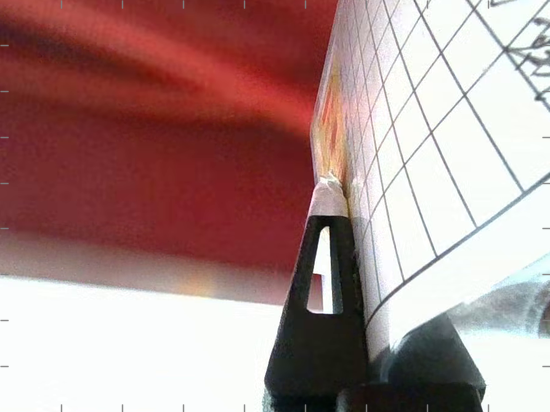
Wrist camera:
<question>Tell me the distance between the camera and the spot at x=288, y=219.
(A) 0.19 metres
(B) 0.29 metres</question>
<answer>B</answer>
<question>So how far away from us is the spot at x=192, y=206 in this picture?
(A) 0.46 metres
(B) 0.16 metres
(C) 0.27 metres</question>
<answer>C</answer>
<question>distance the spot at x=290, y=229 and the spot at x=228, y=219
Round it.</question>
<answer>0.04 metres</answer>
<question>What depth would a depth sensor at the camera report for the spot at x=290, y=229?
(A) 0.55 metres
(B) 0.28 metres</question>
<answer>B</answer>
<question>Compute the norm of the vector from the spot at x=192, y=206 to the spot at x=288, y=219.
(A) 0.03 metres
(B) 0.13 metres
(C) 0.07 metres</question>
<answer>C</answer>
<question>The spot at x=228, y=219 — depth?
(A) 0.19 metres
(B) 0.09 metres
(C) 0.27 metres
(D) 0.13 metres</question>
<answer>C</answer>
